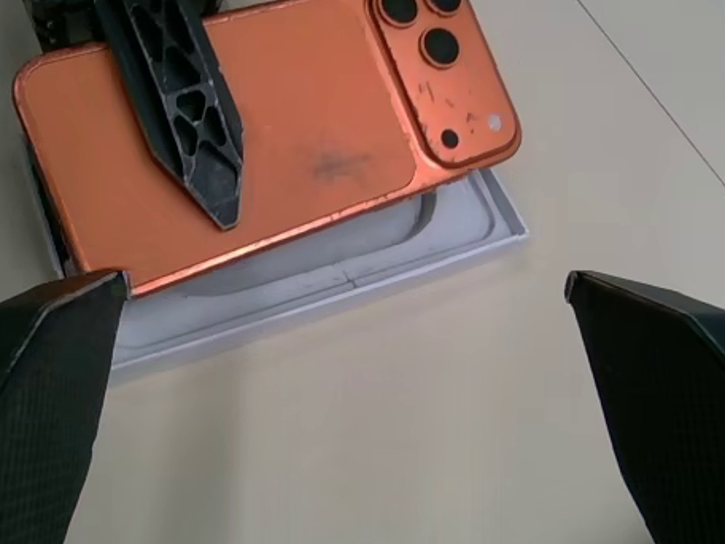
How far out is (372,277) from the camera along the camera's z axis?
26.7 cm

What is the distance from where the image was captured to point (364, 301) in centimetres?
26.2

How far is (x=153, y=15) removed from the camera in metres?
0.176

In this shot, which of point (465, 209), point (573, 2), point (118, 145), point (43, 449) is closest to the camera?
point (43, 449)

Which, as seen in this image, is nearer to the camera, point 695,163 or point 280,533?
point 280,533

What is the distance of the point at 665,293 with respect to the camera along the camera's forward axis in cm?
8.8

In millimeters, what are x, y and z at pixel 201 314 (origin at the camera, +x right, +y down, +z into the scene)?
(-61, 16, 235)

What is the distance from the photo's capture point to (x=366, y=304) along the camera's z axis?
0.861 feet

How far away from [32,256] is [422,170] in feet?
0.477

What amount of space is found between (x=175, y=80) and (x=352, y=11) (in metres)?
0.074

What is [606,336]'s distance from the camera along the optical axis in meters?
0.094

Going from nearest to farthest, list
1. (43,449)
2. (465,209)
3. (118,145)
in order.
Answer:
1. (43,449)
2. (118,145)
3. (465,209)

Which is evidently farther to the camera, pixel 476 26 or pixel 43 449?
pixel 476 26

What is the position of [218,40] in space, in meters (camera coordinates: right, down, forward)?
(-0.046, -0.074, 0.194)

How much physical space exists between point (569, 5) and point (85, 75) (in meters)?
0.341

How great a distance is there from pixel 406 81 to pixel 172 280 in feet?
0.355

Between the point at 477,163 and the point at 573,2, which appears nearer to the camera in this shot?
the point at 477,163

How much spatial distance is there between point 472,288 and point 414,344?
4.2cm

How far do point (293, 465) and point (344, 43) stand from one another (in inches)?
5.91

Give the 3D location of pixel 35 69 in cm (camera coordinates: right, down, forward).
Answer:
(-9.5, -5.9, 17.3)

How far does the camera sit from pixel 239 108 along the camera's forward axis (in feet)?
0.636

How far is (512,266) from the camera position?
0.978ft

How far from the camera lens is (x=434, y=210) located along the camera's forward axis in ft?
0.963
